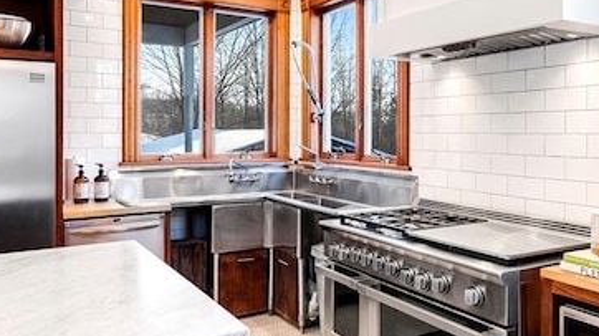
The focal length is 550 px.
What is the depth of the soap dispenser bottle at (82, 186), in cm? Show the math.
Opposite edges: (81, 164), (81, 203)
Actual size ≈ 25.5 cm
Size in the image = 203 - 164 = 39 px
Distance from the camera = focal length × actual size / size in the image = 550 × 25.5 / 39 = 359.6 cm
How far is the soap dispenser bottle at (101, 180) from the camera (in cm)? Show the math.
Opposite edges: (101, 163), (101, 202)
Actual size ≈ 25.3 cm
Size in the image = 202 - 163 = 39 px
Distance from the camera = focal length × actual size / size in the image = 550 × 25.3 / 39 = 356.8 cm
